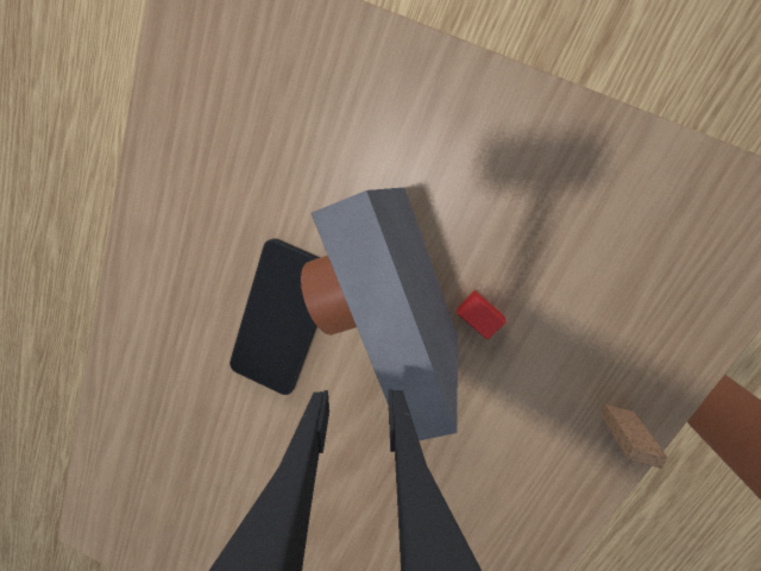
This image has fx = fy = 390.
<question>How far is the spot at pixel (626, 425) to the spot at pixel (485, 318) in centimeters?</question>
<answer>13.3</answer>
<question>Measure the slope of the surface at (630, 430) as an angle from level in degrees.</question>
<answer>90</answer>
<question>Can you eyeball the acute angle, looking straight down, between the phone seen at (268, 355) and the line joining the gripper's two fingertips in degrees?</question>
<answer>68</answer>
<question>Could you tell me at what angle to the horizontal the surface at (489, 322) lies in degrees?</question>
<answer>0</answer>
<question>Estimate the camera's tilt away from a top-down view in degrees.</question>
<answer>19</answer>
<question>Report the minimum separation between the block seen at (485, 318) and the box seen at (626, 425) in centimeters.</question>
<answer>11.2</answer>
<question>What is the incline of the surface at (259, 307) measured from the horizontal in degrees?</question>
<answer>0</answer>
